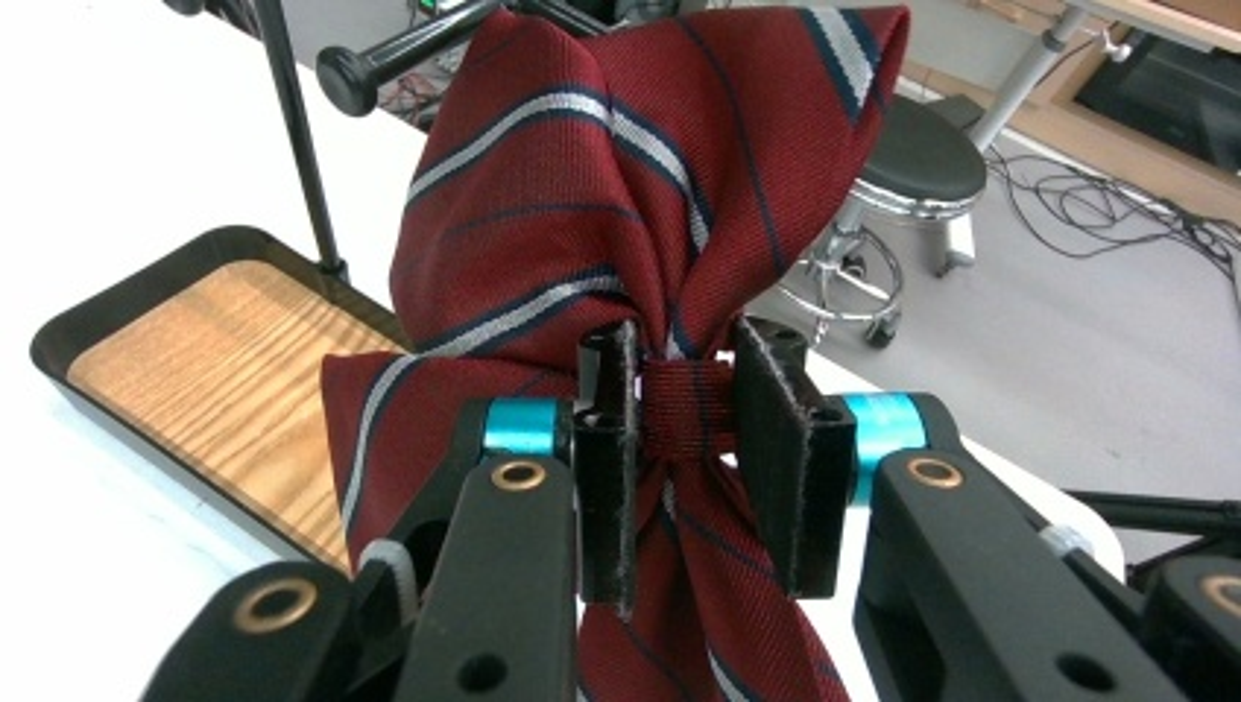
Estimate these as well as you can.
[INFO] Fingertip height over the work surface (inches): 6.6
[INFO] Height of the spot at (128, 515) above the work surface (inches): 0.0
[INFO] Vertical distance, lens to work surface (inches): 10.0
